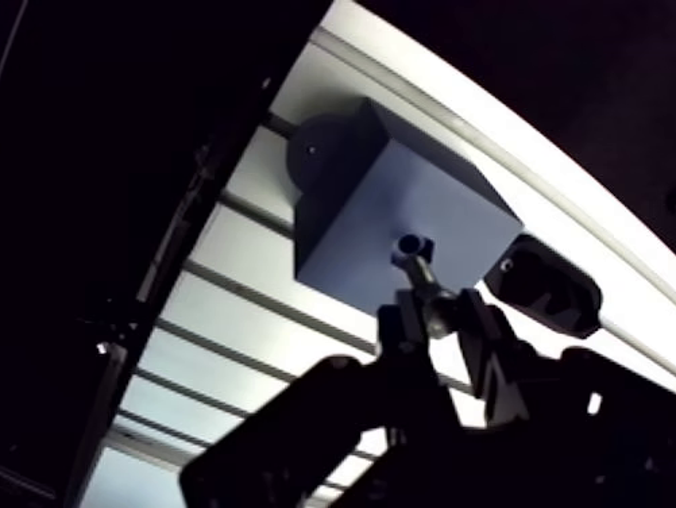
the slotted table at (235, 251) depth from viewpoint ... 30 centimeters
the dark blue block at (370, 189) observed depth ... 21 centimeters
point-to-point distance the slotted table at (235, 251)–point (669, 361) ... 38 centimeters
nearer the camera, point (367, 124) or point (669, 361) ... Point (367, 124)
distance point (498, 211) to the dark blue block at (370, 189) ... 6 centimeters
